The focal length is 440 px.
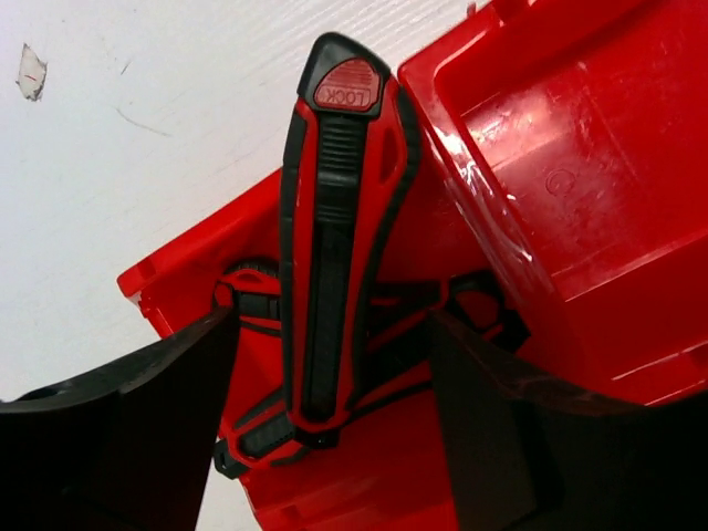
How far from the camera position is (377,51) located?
0.21 m

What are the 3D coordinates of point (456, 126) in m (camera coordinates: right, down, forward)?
(0.032, -0.041, 0.125)

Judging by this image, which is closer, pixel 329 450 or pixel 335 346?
pixel 335 346

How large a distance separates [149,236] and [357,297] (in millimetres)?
168

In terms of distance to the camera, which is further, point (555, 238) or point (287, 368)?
point (555, 238)

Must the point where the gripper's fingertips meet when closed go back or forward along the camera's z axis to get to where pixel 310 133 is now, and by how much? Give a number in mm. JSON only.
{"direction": "back", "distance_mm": 27}

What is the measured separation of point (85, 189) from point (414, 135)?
0.757ft

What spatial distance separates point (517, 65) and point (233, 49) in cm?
14.4

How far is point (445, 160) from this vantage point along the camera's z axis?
0.13m

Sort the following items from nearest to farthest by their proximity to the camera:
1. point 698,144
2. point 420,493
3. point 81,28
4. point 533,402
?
point 533,402, point 420,493, point 698,144, point 81,28

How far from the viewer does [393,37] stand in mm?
203

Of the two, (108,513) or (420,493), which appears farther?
(420,493)

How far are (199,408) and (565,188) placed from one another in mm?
170

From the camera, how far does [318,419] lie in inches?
6.89

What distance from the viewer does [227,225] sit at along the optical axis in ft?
0.52

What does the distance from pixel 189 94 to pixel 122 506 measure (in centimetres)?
21.5

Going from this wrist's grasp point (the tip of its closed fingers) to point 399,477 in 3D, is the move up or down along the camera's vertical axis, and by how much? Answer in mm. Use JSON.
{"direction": "down", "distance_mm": 58}

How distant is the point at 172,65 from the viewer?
236 millimetres

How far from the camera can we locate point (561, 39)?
15.2 centimetres

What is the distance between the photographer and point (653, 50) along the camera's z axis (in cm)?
17.2

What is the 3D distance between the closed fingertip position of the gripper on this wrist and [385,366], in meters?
0.04

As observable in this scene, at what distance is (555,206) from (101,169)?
0.25 metres

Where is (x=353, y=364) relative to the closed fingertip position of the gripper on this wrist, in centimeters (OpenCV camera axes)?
(0.8, 1.8, 1.1)

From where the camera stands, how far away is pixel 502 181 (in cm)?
19.5

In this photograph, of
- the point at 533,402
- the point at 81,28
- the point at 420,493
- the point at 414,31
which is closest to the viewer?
the point at 533,402

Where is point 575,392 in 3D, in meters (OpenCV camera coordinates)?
(0.041, 0.022, 0.077)

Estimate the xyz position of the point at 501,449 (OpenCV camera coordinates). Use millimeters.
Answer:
(28, 32, 77)
